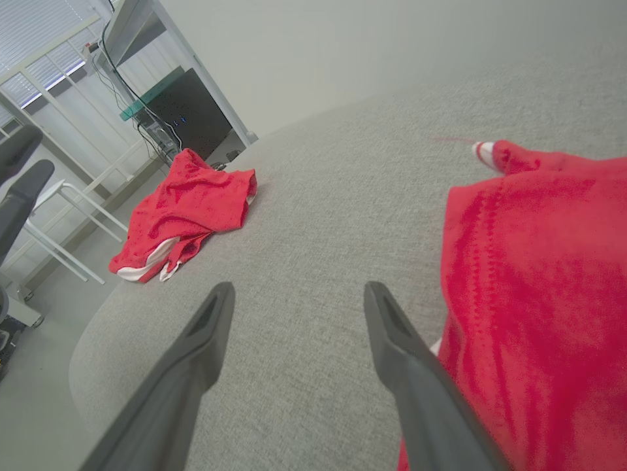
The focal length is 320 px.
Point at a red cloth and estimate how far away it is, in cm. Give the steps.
Location: (196, 207)
Opposite edges: (138, 281), (223, 172)
Apparent size = sqrt((223 - 138)^2 + (281 - 172)^2) = 138 px
Actual size: about 15.6 cm
Depth = focal length * actual size / apparent size = 320 * 15.6 / 138 = 36.2 cm
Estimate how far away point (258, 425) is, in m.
0.165
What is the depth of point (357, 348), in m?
0.156
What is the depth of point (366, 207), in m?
0.222
